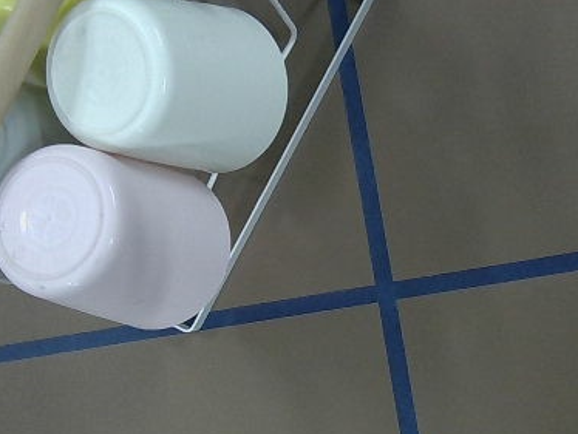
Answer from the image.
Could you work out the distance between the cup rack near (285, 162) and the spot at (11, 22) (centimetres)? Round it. approx. 18 cm
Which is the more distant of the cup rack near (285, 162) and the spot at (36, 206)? the cup rack near (285, 162)
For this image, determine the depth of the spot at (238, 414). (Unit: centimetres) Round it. approx. 40 cm
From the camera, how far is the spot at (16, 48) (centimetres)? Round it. approx. 26 cm
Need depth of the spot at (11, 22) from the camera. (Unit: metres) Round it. approx. 0.26 m
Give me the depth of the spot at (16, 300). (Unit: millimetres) approx. 435 mm
